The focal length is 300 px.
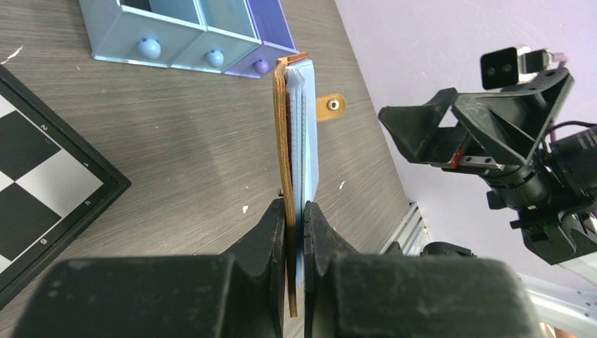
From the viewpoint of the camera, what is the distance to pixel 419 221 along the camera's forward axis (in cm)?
79.1

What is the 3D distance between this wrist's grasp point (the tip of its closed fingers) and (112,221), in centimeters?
18.1

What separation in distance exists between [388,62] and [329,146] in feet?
1.083

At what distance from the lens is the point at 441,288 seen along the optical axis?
0.032m

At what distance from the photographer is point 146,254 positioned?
0.857 feet

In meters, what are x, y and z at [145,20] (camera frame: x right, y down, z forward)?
(-0.122, -0.119, 0.240)

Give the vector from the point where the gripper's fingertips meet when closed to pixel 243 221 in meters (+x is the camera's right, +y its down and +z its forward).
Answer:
(-0.060, 0.042, 0.204)

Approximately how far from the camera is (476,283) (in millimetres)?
32

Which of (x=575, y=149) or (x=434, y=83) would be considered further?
(x=434, y=83)

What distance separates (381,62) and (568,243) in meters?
0.547

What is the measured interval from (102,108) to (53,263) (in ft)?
0.431

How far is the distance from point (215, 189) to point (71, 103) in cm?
14.9

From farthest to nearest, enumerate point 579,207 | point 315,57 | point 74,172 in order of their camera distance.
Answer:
1. point 315,57
2. point 579,207
3. point 74,172

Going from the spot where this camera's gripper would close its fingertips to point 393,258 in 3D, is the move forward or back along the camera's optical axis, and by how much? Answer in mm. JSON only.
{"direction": "back", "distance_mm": 115}

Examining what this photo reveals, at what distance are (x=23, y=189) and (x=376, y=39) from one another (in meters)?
0.731

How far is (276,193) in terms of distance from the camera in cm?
40.5

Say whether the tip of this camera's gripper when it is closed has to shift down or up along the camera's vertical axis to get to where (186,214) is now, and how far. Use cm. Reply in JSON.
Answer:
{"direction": "down", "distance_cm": 2.6}

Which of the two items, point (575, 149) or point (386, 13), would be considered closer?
point (575, 149)

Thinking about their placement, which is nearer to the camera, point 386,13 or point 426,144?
point 426,144

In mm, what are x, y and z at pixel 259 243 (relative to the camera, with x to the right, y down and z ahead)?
(-12, 22, 90)

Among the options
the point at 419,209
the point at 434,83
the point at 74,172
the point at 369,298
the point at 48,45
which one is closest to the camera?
the point at 369,298

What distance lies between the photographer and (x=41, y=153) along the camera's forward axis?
0.206 meters

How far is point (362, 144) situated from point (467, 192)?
0.295 meters

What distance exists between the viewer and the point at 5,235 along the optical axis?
18.2cm

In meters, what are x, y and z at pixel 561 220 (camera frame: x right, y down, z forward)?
(0.281, 0.055, 0.321)

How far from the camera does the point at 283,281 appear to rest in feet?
0.361

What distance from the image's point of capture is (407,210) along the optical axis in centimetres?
75.8
